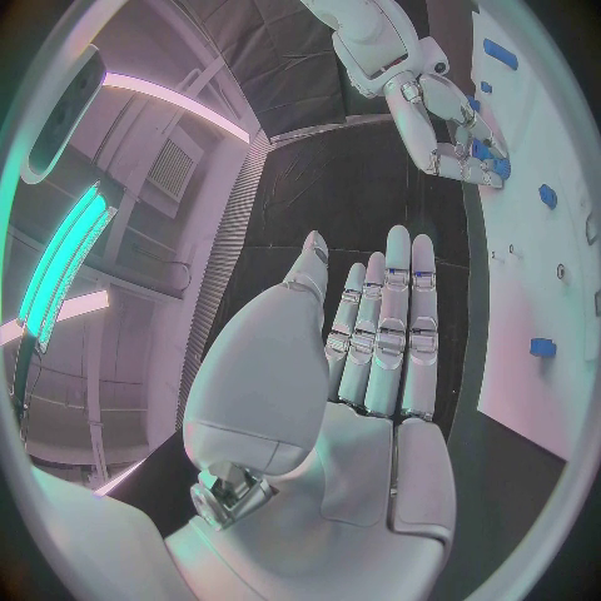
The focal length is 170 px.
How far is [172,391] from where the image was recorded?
1284 mm

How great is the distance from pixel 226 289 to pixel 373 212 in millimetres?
1009

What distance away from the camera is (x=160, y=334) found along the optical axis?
150.8cm

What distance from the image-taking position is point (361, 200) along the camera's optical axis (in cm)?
76.2

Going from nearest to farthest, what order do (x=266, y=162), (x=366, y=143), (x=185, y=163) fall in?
(x=366, y=143), (x=266, y=162), (x=185, y=163)

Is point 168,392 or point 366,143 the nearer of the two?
point 366,143

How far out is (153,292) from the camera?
136.0 cm

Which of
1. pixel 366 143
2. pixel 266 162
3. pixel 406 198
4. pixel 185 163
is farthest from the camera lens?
pixel 185 163

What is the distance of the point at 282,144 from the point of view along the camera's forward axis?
117.7cm

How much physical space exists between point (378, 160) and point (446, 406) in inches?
38.94

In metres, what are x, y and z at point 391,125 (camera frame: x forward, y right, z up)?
(0.756, 0.554, 0.893)

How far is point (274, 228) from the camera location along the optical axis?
1007mm

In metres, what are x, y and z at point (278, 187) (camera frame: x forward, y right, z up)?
(1.072, -0.171, 0.648)

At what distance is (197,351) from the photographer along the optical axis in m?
1.193

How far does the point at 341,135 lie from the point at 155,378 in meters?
2.617

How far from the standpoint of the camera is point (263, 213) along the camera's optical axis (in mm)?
1090

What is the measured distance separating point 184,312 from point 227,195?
985 millimetres

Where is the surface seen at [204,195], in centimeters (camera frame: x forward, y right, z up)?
(165.3, -116.2, 101.4)

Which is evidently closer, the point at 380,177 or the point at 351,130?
the point at 380,177

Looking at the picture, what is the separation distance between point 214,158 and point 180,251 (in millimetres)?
1140

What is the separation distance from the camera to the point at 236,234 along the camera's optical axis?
1.210 m

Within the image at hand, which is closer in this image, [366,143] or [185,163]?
[366,143]

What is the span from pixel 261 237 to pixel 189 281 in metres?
0.931
